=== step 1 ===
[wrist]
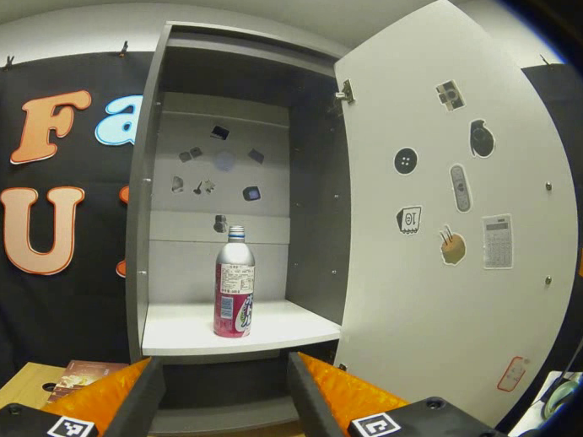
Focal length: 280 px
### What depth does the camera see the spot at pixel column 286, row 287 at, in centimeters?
69.8 cm.

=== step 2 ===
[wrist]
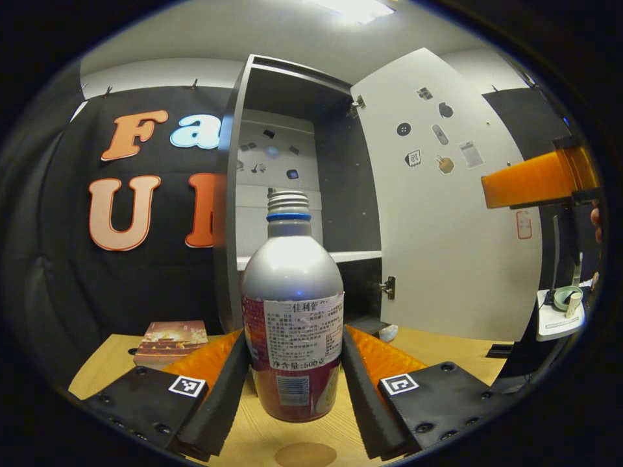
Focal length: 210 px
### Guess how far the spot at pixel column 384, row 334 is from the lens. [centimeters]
50.6 cm.

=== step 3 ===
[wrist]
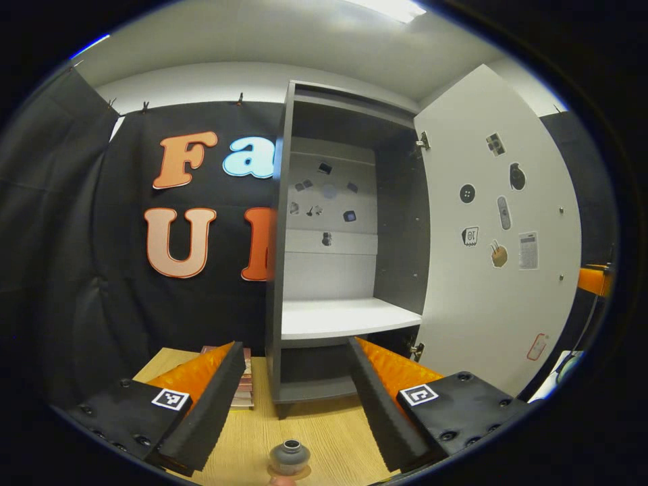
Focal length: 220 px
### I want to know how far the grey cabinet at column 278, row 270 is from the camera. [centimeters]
35.5 cm.

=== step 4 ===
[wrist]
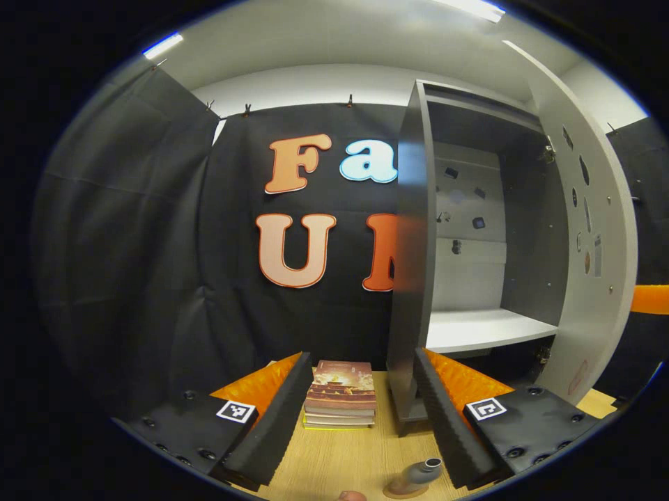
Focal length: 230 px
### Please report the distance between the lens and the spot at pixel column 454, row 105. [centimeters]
34.8 cm.

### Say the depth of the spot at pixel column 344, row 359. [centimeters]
77.8 cm.

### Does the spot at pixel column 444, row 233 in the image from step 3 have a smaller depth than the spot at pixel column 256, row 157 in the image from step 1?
Yes.

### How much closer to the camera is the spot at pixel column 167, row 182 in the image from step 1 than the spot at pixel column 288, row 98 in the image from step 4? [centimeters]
31.2 cm.

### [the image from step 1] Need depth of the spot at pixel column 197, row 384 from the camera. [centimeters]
46.8 cm.

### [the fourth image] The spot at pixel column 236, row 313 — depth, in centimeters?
83.7 cm.

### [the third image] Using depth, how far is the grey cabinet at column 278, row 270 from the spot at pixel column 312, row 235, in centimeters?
33.1 cm.

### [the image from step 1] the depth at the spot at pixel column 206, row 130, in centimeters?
65.4 cm.

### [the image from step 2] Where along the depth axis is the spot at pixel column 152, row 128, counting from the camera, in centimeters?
58.7 cm.

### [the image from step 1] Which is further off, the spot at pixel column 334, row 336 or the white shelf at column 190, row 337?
The spot at pixel column 334, row 336.

